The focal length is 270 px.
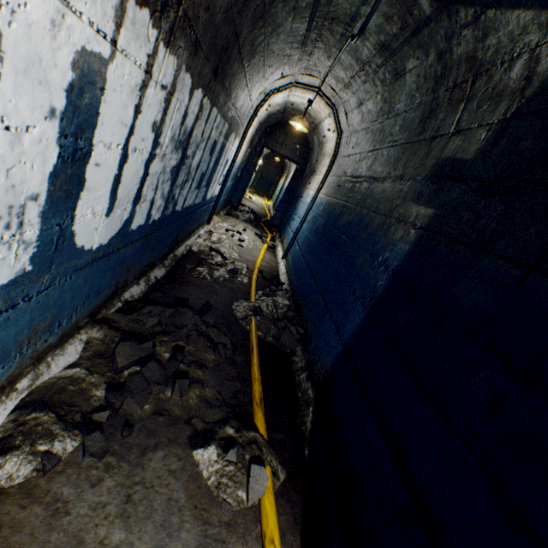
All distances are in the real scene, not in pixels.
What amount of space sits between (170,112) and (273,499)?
2.19m

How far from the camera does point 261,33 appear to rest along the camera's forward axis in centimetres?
254

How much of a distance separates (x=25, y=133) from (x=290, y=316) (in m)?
2.95

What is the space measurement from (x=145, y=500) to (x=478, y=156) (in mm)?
2436

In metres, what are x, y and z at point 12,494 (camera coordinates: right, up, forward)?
(-0.99, -0.83, 1.03)

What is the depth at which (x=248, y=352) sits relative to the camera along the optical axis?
2.51m

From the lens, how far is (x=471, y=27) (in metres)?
1.75

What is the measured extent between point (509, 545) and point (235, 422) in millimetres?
1241

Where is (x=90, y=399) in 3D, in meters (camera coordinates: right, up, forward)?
(-0.97, -0.66, 1.44)

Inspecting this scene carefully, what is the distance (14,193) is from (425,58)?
9.55 ft

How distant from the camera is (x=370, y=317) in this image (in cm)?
191

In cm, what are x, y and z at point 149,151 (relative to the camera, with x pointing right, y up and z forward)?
(-71, 70, 156)

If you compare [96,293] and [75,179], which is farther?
[96,293]

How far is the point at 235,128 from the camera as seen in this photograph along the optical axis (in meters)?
3.89

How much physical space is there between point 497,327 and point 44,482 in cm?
191

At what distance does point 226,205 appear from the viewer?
25.9 feet

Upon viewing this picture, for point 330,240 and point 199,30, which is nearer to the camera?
point 199,30

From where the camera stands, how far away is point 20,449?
1.12 m

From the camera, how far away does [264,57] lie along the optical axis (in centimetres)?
310

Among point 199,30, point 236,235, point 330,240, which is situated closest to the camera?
point 199,30

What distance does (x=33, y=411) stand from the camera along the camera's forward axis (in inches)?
47.3

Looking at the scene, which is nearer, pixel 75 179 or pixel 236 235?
pixel 75 179

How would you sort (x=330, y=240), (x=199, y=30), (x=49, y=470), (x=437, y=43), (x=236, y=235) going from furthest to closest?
1. (x=236, y=235)
2. (x=330, y=240)
3. (x=437, y=43)
4. (x=199, y=30)
5. (x=49, y=470)
